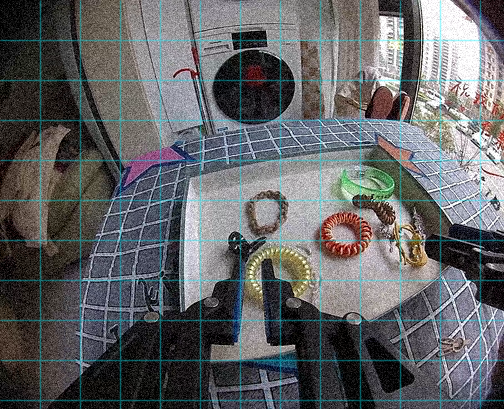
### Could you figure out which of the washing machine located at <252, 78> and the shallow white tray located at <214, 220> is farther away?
the washing machine

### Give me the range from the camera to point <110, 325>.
about 14.5 centimetres

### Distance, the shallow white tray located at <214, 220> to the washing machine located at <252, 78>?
about 106.6 centimetres

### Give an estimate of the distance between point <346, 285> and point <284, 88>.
about 120.4 centimetres

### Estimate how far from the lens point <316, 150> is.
about 24.5 centimetres

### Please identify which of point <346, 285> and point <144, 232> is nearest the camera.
point <346, 285>

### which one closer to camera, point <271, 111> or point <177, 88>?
point <177, 88>

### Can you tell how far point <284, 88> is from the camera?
about 100.3 centimetres

